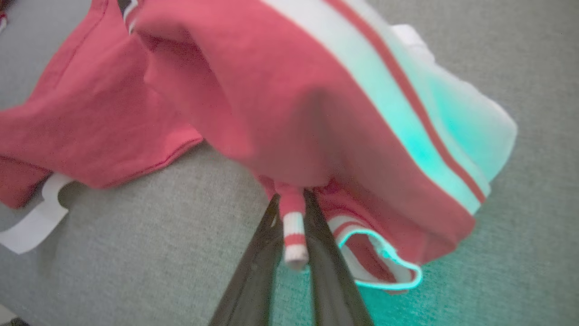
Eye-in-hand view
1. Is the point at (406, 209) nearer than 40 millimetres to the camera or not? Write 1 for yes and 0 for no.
0
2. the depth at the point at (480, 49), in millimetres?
141 millimetres
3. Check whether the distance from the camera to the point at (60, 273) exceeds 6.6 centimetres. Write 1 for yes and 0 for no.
1
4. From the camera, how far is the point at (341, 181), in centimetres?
8.8 centimetres
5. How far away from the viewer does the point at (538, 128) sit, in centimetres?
11.7 centimetres
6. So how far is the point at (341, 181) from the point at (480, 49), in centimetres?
14.7 centimetres
